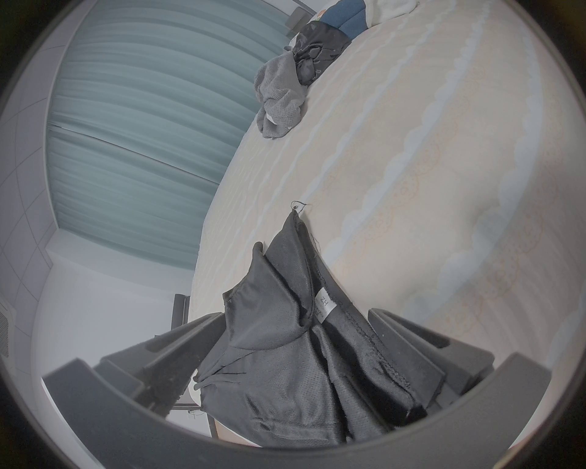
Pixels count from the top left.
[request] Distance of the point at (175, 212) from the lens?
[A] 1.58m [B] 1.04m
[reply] [A] 1.58m
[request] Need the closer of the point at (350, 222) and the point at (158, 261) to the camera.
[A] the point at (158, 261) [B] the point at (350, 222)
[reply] [B] the point at (350, 222)
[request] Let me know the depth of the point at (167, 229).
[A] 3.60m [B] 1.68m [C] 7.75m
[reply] [B] 1.68m
